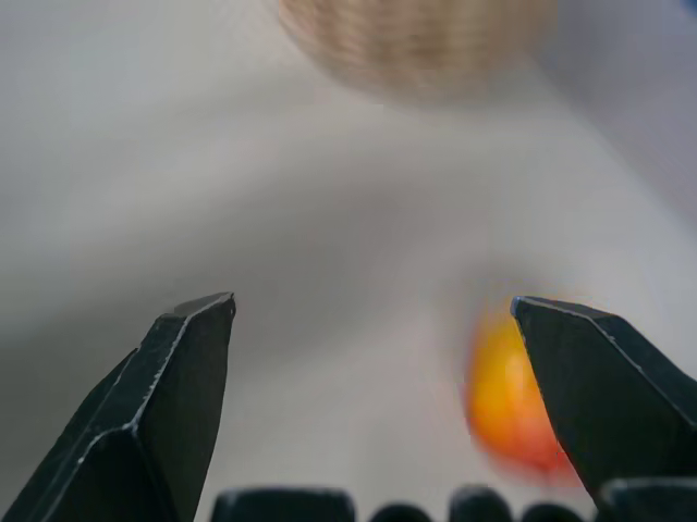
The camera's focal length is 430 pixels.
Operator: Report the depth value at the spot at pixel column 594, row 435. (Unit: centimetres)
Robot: Its depth is about 7 centimetres.
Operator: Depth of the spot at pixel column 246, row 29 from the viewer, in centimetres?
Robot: Its depth is about 28 centimetres.
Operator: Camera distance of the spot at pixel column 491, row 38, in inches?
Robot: Its depth is about 9 inches.
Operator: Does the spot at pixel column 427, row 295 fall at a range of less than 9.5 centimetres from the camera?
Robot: No
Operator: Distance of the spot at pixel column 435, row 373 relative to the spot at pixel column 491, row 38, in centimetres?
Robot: Just about 19 centimetres.
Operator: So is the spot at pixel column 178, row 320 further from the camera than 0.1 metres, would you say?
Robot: No
